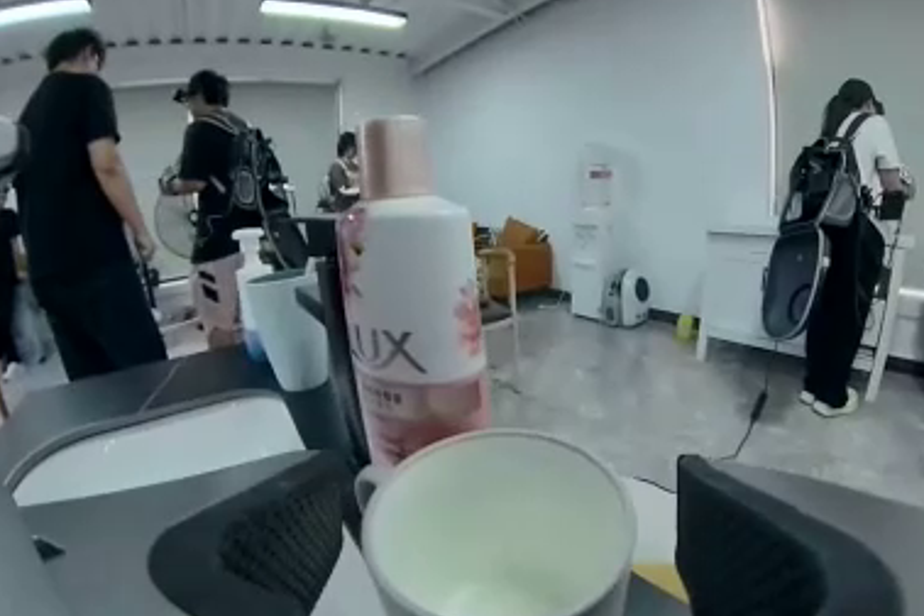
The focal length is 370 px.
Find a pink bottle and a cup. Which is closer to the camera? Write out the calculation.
Pink bottle: at (407, 248), depth ≈ 14.2 cm
Cup: at (292, 338), depth ≈ 36.1 cm
Compare the depths: 14.2 < 36.1
Closer: pink bottle
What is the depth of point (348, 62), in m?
4.259
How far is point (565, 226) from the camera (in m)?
3.605
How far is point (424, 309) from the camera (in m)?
0.146
